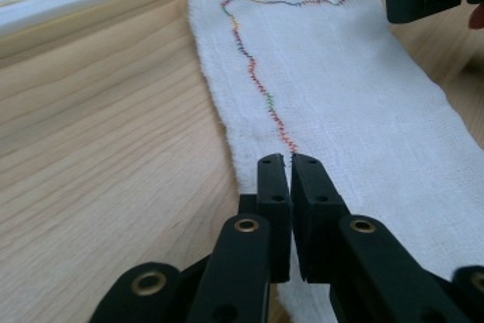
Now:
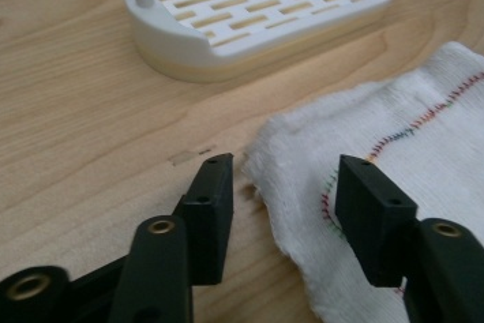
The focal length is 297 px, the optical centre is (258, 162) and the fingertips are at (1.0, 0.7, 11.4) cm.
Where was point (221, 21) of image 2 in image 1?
out of view
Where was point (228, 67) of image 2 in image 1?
out of view
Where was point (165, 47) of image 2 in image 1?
out of view
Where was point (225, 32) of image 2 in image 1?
out of view
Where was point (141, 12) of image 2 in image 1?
out of view
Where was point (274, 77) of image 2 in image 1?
[57, 51]
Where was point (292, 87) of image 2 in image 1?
[77, 60]
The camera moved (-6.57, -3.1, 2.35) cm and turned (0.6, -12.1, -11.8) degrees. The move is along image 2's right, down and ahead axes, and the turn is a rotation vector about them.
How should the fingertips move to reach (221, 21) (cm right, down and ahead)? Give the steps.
Same point in image 1: out of view, so can't triangulate
Depth by eye ≈ 14.7 cm
Right of the camera = (x − centre x) × depth ÷ focal length = (221 − 258) × 14.7 ÷ 297 = -1.8 cm
Down from the camera = (y − centre y) × depth ÷ focal length = (21 − 162) × 14.7 ÷ 297 = -7.0 cm
Offset = (right, down, depth) − fingertips = (-1.8, -7.0, 14.7) − (1.0, 0.7, 11.4) = (-2.8, -7.7, 3.3) cm
If I closed now, would that point be between the fingertips? no
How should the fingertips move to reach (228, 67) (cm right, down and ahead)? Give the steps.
Same point in image 1: out of view, so can't triangulate
Depth by eye ≈ 13.8 cm
Right of the camera = (x − centre x) × depth ÷ focal length = (228 − 258) × 13.8 ÷ 297 = -1.4 cm
Down from the camera = (y − centre y) × depth ÷ focal length = (67 − 162) × 13.8 ÷ 297 = -4.4 cm
Offset = (right, down, depth) − fingertips = (-1.4, -4.4, 13.8) − (1.0, 0.7, 11.4) = (-2.4, -5.1, 2.4) cm
If I closed now, would that point be between the fingertips? no
